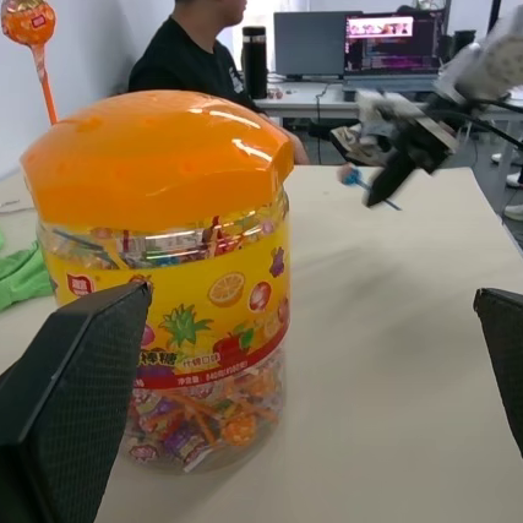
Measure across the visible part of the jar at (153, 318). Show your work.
Physical size ≈ 21.5 cm
Edges: (150, 461), (159, 91)
Size in pixels = √((159 − 150)² + (461 − 91)²) = 370 px
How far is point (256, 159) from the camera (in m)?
0.22
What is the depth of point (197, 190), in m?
0.21
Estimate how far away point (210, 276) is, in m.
0.22
